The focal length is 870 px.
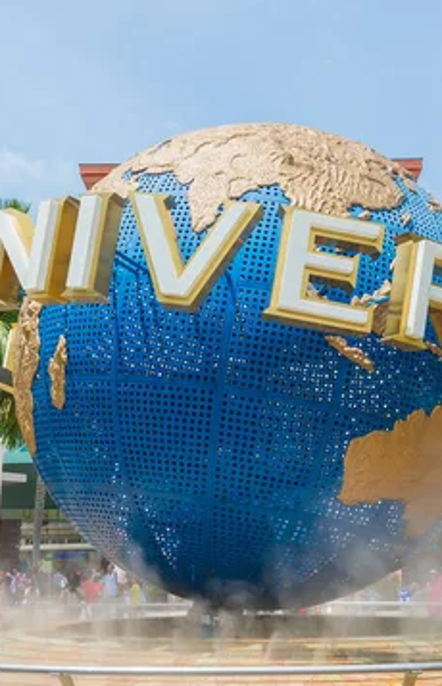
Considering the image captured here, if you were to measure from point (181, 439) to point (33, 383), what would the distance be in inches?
75.3

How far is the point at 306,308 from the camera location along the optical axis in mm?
6977

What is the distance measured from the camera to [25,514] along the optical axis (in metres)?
41.1

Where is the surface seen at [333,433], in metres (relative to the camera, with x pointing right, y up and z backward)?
(0.97, -0.78, -7.50)

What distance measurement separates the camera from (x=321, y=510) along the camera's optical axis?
25.3 feet

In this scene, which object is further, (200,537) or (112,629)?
(112,629)

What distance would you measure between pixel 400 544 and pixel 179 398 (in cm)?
264

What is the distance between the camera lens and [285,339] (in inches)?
294

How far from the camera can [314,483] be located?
24.9 ft

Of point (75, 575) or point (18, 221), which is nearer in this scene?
point (18, 221)

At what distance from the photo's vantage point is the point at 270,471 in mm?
7529

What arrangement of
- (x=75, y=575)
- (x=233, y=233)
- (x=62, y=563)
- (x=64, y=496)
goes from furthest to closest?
(x=62, y=563), (x=75, y=575), (x=64, y=496), (x=233, y=233)

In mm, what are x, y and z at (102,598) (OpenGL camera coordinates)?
(-2706, -5860, -19992)

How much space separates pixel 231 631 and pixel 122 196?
4428mm

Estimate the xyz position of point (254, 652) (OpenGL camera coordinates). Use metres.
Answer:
(0.29, -2.68, -7.53)

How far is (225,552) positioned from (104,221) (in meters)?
3.15

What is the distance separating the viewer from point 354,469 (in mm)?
7600

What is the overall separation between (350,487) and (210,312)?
6.51 feet

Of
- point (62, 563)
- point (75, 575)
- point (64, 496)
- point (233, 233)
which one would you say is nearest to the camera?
point (233, 233)

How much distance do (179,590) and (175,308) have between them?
3.11 metres

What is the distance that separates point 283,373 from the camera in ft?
24.5

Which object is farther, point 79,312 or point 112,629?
point 112,629

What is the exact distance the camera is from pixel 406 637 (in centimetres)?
872
